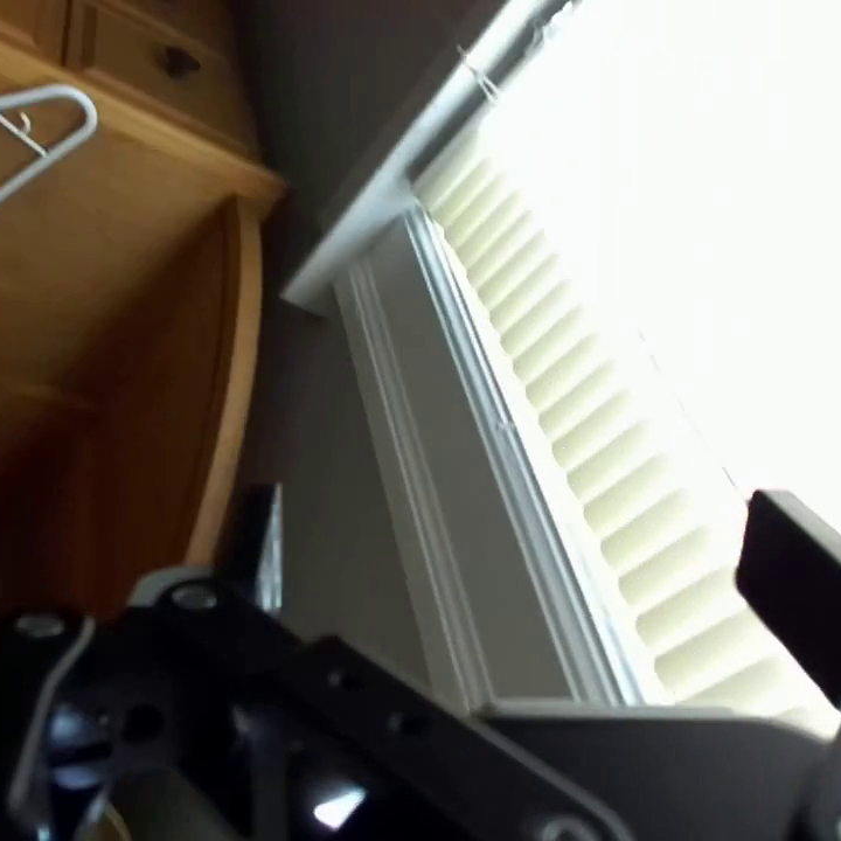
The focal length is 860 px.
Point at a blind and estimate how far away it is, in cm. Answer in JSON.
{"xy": [652, 509], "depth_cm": 41.7}
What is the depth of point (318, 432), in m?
0.648
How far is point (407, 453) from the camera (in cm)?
52.3
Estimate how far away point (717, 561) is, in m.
0.382
